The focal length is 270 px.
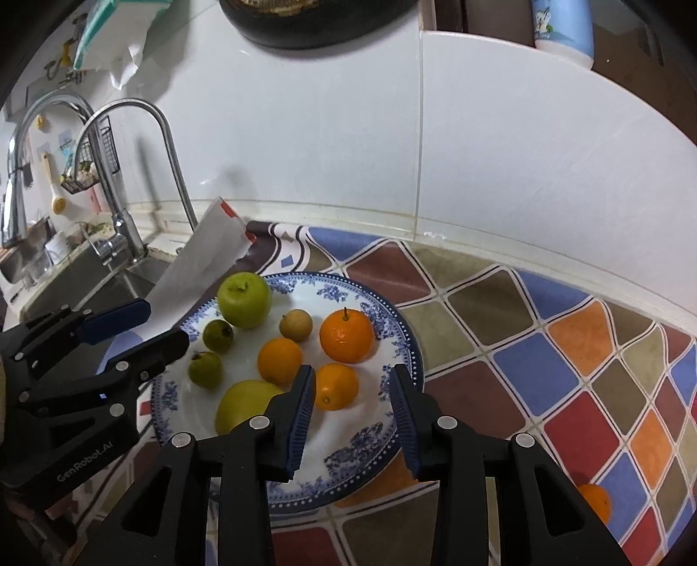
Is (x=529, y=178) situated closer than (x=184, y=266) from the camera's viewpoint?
Yes

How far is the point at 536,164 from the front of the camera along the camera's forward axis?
16.7cm

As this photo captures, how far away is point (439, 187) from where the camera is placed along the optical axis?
0.22m

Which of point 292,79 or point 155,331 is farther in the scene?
point 155,331

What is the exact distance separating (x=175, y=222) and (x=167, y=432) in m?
0.41

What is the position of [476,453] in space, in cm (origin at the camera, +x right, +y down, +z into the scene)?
(3.5, 4.3, 6.0)

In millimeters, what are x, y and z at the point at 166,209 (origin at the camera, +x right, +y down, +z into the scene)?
(-361, -176, 408)

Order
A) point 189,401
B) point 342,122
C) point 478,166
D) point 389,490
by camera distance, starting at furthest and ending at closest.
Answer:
point 342,122 > point 478,166 > point 189,401 > point 389,490

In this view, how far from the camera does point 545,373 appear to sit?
179 mm

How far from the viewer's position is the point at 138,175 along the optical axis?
38.7 cm

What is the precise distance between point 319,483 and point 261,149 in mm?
324

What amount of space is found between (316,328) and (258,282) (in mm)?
63

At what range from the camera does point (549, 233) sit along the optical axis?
198 mm

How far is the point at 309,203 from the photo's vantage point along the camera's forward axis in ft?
0.96

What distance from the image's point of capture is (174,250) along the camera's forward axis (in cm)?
37.7

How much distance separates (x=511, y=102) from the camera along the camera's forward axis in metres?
0.14

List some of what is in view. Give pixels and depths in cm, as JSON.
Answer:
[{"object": "green apple", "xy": [245, 299], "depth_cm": 20.5}, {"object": "blue-and-white plate", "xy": [348, 431], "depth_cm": 15.6}]

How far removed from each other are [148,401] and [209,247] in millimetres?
177
